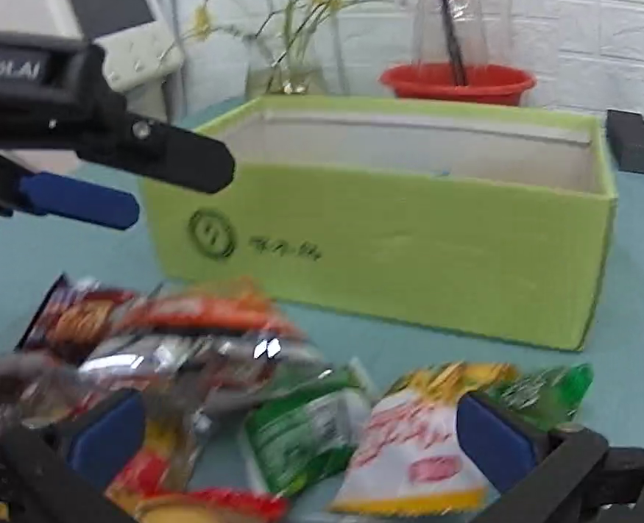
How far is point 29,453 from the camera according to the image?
0.07 m

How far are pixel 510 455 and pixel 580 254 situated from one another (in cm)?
17.2

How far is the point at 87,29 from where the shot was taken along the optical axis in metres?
0.70

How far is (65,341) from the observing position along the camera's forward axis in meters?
0.29

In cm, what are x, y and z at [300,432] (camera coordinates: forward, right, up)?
(21.0, -0.8, -6.7)

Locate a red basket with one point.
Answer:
(458,84)

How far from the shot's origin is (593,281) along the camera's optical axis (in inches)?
9.74

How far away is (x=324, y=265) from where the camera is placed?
313 mm

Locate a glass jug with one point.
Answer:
[451,10]

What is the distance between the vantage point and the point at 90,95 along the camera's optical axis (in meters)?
0.12

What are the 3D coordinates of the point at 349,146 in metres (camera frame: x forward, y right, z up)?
(0.441, 0.023, 0.093)

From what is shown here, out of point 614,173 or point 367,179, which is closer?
point 367,179

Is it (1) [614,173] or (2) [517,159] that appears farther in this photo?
(1) [614,173]

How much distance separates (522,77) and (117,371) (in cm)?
59.4

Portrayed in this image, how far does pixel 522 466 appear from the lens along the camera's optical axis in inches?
3.81

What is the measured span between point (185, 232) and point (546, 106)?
0.55 m

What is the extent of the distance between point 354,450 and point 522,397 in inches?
2.82

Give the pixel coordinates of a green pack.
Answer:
[311, 429]

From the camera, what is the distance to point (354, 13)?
0.73 meters

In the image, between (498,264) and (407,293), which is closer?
(498,264)
